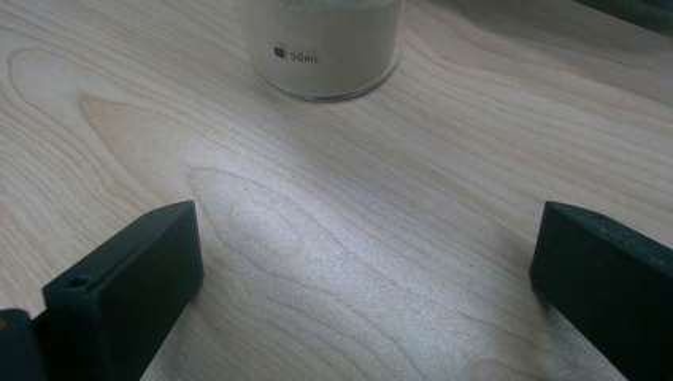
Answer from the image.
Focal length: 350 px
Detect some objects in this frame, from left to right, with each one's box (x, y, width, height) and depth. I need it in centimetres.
1. dark green object: [0, 202, 203, 179]; 6.1 cm
2. clear glass beaker: [235, 0, 170, 100]; 10.3 cm
3. dark green object: [530, 202, 143, 179]; 6.8 cm

